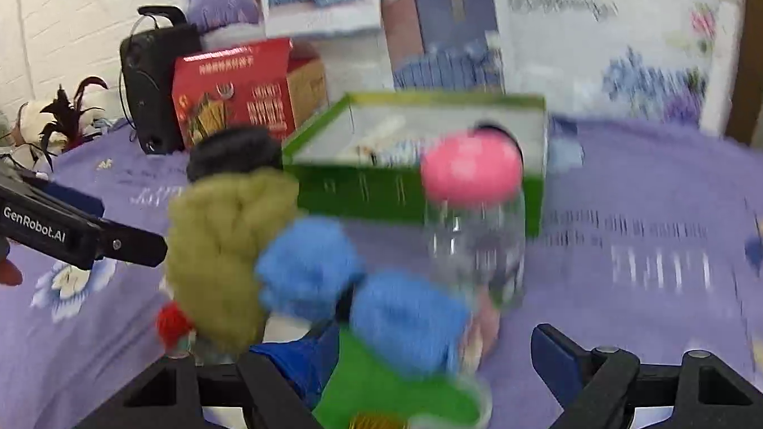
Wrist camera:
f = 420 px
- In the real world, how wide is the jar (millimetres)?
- ~68 millimetres
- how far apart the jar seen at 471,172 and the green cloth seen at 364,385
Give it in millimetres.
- ~141 millimetres
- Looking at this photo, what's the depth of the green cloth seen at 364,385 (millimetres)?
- ~230 millimetres
